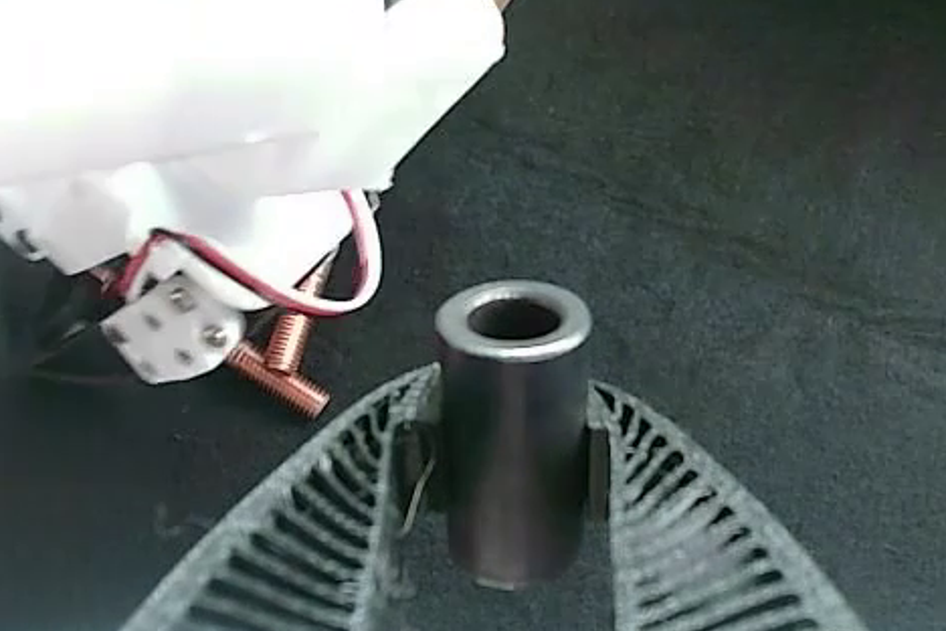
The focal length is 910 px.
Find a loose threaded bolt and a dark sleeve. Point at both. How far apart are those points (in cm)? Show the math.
Loose threaded bolt: at (286, 363), depth ≈ 28.4 cm
Dark sleeve: at (510, 369), depth ≈ 11.3 cm
Gap across the image ≈ 7.7 cm
Depth gap = 28.4 − 11.3 = 17.1 cm
Total distance = √(gap across the image² + depth gap²) = √(7.7² + 17.1²) = 18.8 cm
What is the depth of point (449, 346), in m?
0.12
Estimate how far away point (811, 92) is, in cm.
38.2
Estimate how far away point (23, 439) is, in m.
0.27
